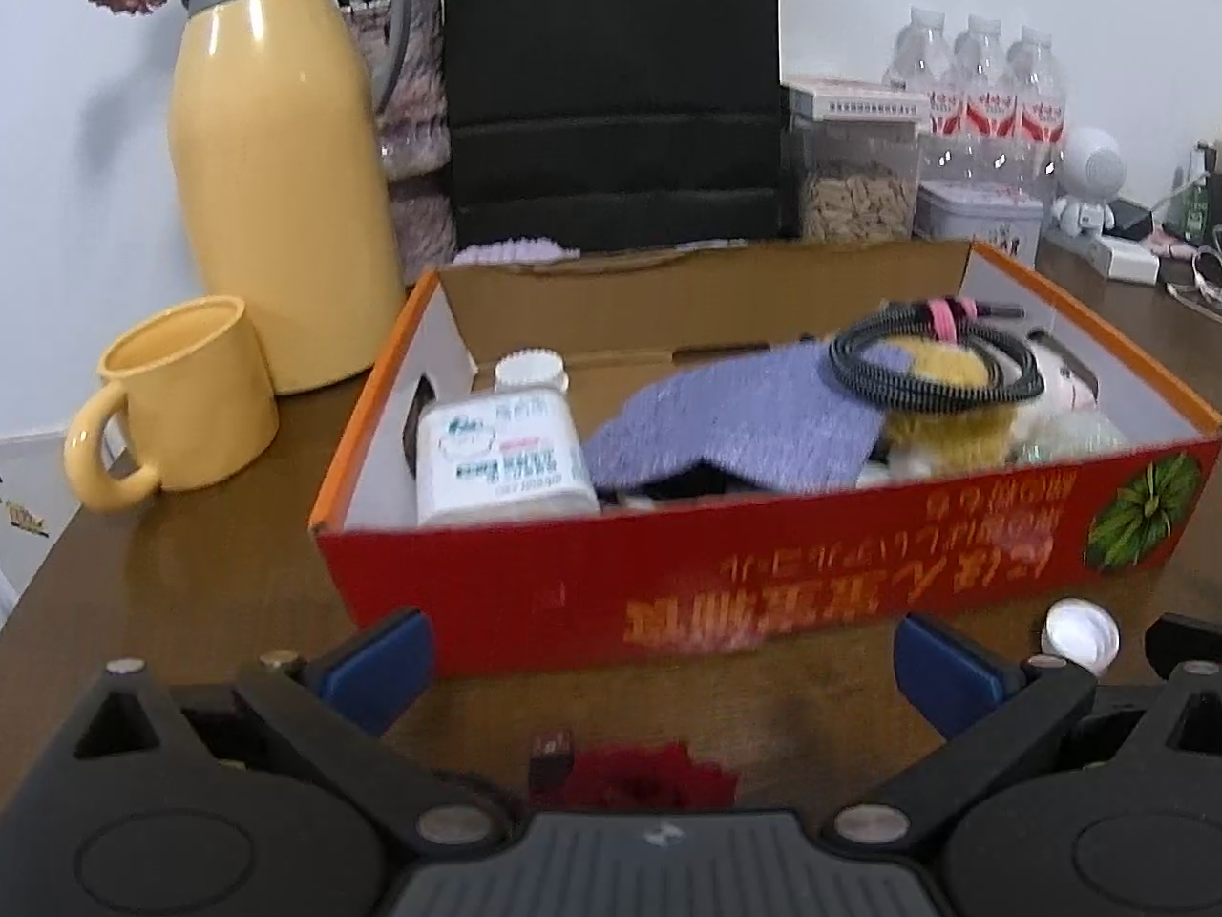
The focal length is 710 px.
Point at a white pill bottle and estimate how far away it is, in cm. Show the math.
Location: (501, 451)
Opposite edges: (416, 448), (576, 429)
Span in pixels = √((576 - 416)² + (448 - 429)²) = 161 px
Actual span ≈ 6.2 cm
Depth = focal length × actual span / span in pixels = 710 × 6.2 / 161 = 27.3 cm
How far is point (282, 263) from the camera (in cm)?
36.0
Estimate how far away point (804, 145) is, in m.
0.510
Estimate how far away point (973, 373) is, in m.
0.268
